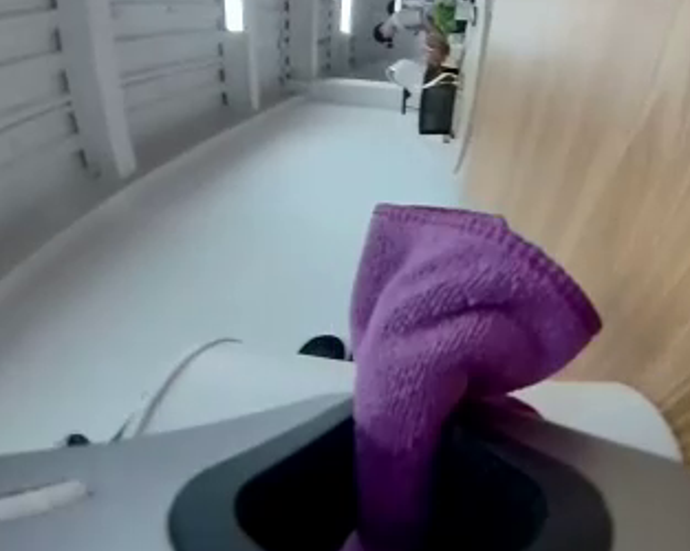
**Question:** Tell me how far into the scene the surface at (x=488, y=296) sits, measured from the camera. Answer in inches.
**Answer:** 3.0 in

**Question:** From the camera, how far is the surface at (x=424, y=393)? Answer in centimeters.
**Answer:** 7.7 cm

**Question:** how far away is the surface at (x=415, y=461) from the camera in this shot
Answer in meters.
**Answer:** 0.080 m

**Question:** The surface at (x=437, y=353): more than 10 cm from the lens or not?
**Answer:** No

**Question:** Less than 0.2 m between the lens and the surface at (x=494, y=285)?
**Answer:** Yes

